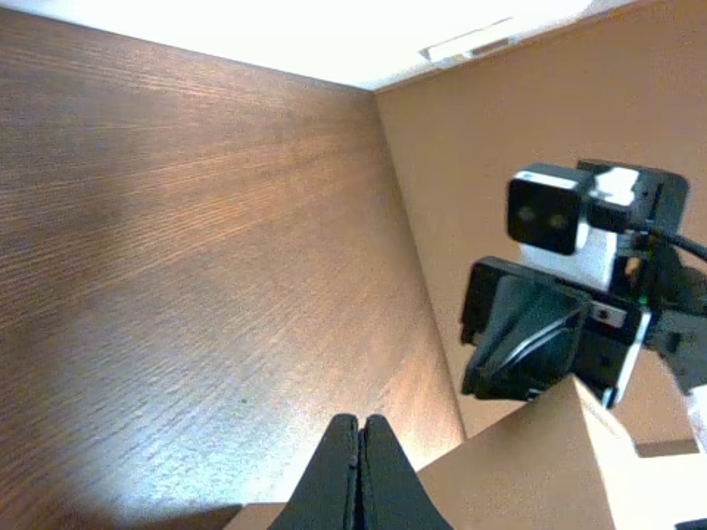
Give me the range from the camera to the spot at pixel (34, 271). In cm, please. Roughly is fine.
23 cm.
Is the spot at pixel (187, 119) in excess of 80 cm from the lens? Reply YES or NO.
NO.
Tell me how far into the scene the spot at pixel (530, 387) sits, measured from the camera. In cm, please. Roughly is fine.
25 cm.
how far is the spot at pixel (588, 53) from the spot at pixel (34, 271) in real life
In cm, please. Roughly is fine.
87 cm.
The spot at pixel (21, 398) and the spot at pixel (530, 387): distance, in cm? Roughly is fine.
24 cm.
